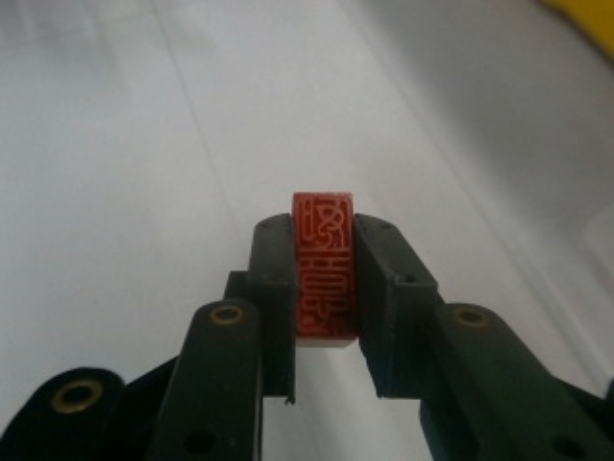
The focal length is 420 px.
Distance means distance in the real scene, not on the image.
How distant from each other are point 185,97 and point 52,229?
8.0cm

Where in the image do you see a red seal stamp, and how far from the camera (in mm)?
(323, 267), 93 mm

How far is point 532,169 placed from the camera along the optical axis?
0.578 feet

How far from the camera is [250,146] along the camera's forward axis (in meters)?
0.176

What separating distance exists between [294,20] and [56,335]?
0.178 metres

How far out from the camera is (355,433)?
0.433 feet

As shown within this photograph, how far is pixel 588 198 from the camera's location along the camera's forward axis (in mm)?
171

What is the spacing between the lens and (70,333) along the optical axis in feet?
0.461

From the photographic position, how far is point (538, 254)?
0.160 meters

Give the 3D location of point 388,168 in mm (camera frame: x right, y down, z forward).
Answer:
(33, -26, 174)

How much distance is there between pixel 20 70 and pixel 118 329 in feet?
0.458

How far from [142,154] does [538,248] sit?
0.161 metres

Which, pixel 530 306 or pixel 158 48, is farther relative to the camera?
pixel 158 48

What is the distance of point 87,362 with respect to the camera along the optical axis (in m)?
0.137

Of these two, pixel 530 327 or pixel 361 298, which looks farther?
pixel 530 327

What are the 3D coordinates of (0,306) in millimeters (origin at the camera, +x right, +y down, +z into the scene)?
(-110, 27, 143)

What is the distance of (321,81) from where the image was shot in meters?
0.193
